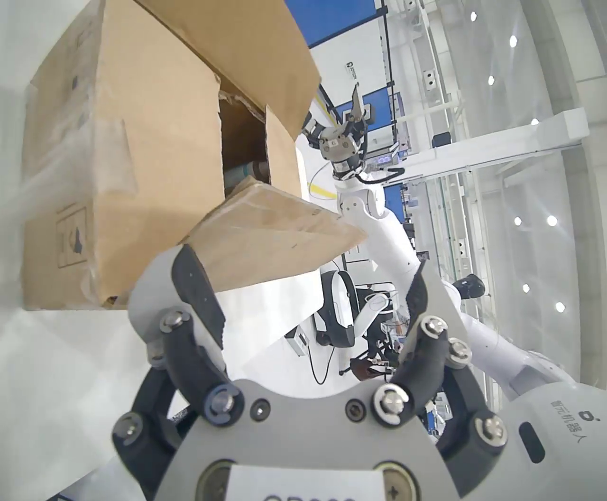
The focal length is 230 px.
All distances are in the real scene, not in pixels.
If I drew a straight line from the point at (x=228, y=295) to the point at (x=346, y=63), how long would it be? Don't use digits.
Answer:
Three thousand five hundred ninety-six millimetres
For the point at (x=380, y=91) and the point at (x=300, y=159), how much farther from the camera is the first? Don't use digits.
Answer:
Two thousand five hundred seventy-two millimetres
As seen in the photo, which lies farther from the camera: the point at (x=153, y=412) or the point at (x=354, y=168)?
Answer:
The point at (x=354, y=168)
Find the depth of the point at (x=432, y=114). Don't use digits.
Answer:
Five thousand two hundred sixty-six millimetres
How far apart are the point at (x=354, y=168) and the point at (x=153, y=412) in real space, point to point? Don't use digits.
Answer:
Four hundred fifty-three millimetres
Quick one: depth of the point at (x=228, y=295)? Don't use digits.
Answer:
Four hundred thirty-seven millimetres
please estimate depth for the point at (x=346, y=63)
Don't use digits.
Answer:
Two thousand eight hundred seventy-seven millimetres
